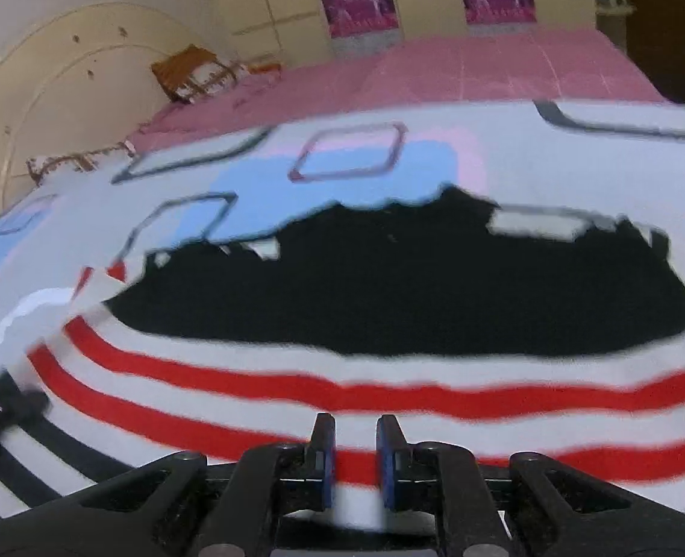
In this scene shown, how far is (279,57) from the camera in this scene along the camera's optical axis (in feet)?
8.250

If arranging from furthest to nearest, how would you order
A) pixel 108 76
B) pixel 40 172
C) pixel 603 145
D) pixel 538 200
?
pixel 108 76 > pixel 40 172 > pixel 603 145 > pixel 538 200

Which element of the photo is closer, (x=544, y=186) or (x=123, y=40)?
(x=544, y=186)

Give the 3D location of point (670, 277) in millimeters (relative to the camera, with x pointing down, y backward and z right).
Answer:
(-5, -206, 184)

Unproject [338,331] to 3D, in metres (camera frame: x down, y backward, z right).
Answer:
(0.029, -0.247, -0.002)

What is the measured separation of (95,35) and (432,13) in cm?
172.4

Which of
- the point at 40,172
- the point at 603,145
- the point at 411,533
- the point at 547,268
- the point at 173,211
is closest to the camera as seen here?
the point at 411,533

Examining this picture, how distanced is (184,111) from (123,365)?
5.802 ft

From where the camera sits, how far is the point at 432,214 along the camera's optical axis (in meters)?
0.321

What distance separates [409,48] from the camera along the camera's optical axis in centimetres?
176.5

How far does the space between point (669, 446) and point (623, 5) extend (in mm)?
3102

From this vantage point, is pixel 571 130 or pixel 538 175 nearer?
pixel 538 175

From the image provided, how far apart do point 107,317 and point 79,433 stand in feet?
0.325

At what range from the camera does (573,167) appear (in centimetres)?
34.5

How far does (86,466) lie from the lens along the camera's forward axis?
0.219 m

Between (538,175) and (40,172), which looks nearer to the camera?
(538,175)

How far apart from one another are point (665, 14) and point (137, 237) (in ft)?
11.053

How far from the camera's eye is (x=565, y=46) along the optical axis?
1444mm

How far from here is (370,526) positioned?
15.5 cm

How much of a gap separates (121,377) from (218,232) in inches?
6.76

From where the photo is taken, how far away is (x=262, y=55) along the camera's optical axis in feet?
8.277

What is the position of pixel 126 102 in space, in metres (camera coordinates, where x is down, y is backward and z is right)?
(-0.746, -1.633, -0.898)

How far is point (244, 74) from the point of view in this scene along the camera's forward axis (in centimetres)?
205.8
